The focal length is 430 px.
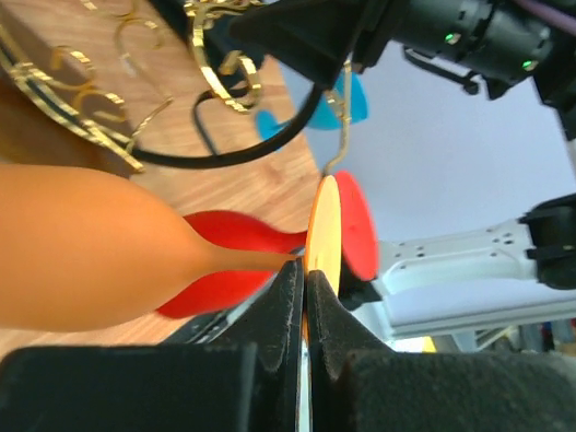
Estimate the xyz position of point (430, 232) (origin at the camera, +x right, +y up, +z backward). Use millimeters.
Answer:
(288, -33, -853)

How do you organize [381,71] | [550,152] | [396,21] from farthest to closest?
[381,71] → [550,152] → [396,21]

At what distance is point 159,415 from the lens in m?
0.031

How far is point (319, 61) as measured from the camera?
0.918ft

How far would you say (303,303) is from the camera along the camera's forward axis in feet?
0.368

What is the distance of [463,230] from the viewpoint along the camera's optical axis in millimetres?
821

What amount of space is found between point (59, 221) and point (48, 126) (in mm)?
267

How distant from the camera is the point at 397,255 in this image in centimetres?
55.3

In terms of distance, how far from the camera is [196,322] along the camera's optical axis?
1.618 ft

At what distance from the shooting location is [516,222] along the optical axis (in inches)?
20.02

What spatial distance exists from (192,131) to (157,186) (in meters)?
0.109

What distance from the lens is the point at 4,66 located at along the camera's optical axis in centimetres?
37.2

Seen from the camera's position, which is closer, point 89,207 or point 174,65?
point 89,207

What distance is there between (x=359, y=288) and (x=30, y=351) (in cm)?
53.5

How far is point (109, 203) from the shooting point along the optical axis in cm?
18.1

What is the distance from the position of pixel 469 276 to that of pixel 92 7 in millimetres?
538

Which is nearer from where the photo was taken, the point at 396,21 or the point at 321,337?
the point at 321,337

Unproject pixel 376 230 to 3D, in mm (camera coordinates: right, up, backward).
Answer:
(189, -30, -903)

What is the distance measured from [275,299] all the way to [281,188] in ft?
2.008

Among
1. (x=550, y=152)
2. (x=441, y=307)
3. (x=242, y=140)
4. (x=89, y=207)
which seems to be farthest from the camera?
(x=441, y=307)

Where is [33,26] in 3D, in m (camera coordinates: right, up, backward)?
(-0.244, 0.182, -0.418)

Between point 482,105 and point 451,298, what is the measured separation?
367 mm

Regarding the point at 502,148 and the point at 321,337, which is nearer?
the point at 321,337
